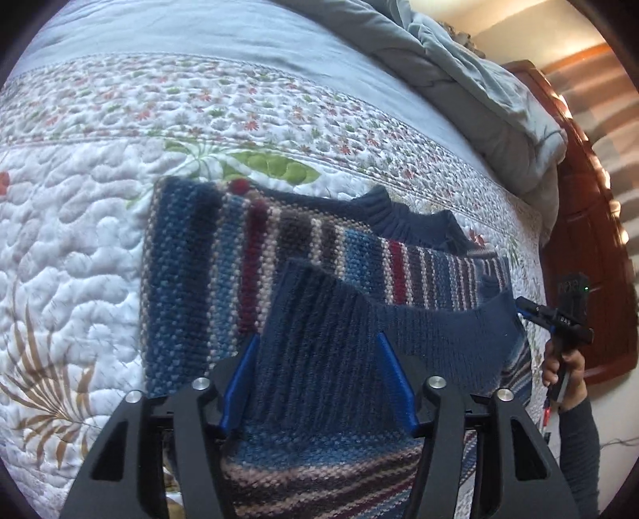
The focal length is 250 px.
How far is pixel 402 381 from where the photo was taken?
3.15 inches

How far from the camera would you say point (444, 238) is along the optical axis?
0.270 meters

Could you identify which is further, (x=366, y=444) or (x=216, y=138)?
(x=216, y=138)

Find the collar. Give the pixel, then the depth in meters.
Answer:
[403, 215], 0.243 meters

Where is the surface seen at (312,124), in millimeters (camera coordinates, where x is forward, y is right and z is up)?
(229, -8, 157)

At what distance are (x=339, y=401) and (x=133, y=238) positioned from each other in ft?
0.500

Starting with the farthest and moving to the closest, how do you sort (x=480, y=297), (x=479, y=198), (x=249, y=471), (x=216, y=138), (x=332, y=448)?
(x=479, y=198) > (x=480, y=297) > (x=216, y=138) > (x=332, y=448) > (x=249, y=471)

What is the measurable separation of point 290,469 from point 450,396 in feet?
0.287

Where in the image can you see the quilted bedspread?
(72, 223)

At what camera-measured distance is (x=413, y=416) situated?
0.208 ft

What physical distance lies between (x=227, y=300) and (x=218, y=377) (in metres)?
0.046

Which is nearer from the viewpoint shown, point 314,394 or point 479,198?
point 314,394

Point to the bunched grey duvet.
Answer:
[479, 80]

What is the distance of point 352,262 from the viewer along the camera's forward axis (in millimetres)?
163

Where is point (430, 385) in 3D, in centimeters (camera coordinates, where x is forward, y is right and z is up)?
(7.2, 3.9, -4.0)

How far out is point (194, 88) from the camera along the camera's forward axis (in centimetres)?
16.8

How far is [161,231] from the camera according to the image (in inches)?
4.03

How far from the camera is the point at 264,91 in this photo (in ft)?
0.701

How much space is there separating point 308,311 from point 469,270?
0.232 metres

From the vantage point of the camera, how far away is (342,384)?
0.414 ft

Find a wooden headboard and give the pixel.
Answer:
(590,239)
